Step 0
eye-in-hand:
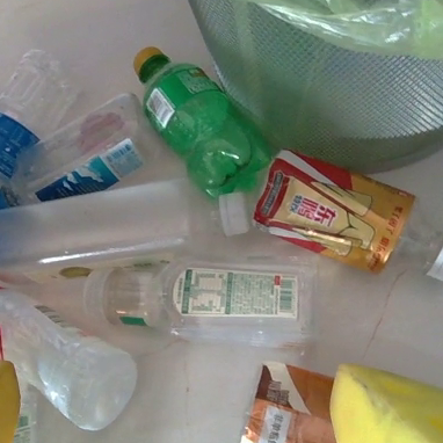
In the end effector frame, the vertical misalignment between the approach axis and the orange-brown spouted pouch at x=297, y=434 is 134 mm down.
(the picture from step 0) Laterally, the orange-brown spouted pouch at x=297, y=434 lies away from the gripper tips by 65 mm right.
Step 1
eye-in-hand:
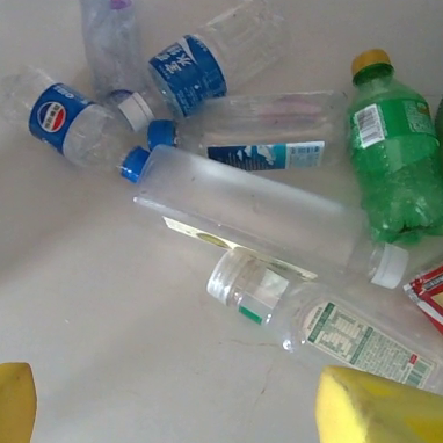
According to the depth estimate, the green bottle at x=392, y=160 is 325 mm from the camera.
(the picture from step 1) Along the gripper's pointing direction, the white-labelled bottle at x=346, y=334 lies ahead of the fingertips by 158 mm.
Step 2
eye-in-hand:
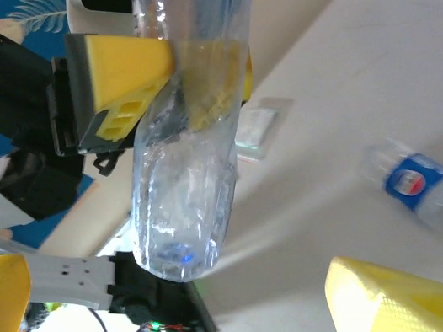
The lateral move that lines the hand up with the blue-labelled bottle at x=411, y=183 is 244 mm right.
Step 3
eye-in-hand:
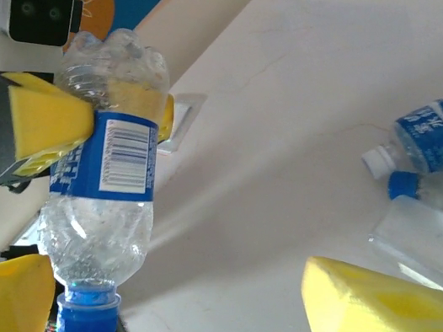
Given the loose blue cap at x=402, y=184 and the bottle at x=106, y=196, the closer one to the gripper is the bottle.
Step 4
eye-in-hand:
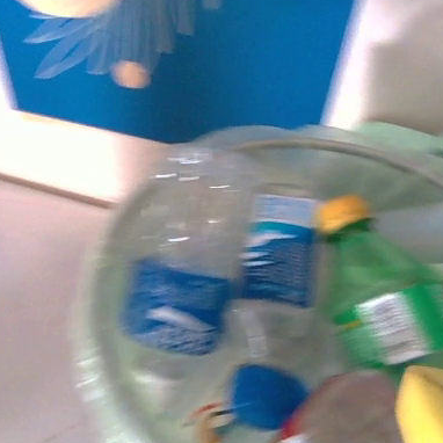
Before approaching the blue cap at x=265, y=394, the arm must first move 46 mm right and 110 mm down.
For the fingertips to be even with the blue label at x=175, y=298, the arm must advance 143 mm.
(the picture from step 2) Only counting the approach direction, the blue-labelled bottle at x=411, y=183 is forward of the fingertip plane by 224 mm.
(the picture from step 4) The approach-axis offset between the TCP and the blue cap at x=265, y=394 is 100 mm.
